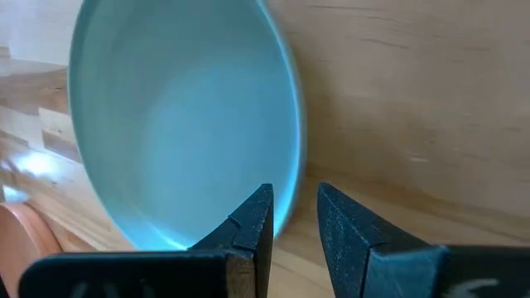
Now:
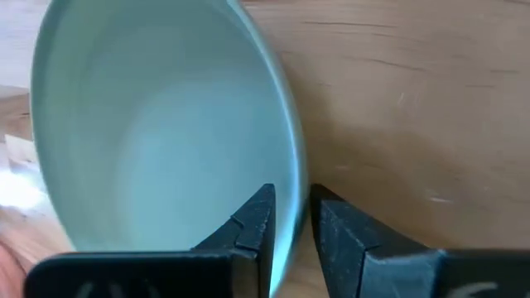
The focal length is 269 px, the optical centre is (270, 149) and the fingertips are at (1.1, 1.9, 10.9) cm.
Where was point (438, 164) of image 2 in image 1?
[418, 128]
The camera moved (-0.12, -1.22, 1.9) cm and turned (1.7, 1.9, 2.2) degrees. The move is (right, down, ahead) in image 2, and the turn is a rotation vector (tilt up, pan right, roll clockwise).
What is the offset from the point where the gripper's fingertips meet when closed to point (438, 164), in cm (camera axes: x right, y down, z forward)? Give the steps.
Match in image 1: (418, 128)
Lens distortion: small
Corrected for the turn = (418, 128) rotated by (-1.7, -1.9, -2.2) degrees = (406, 131)
Parallax in y = 131 - 164 = -33 px
Pixels from centre = 131 - 149 = -18 px
Depth = (focal length * move down - pixels from centre * move ahead) / parallax = (269 * (-1.22) - (-18) * 1.9) / (-33) = (-328.18 - (-34.2)) / (-33) = -293.98 / (-33) = 8.9 cm
Right of the camera = (x - centre x) * depth / focal length = (438 - 270) * 8.9 / 269 = 5.6 cm
Down from the camera = (y - centre y) * depth / focal length = (164 - 149) * 8.9 / 269 = 0.5 cm
From the fingertips = (right, down, depth) - fingertips = (5.6, 0.5, 8.9) - (1.1, 1.9, 10.9) = (4.5, -1.4, -2.0) cm
Between the fingers? no
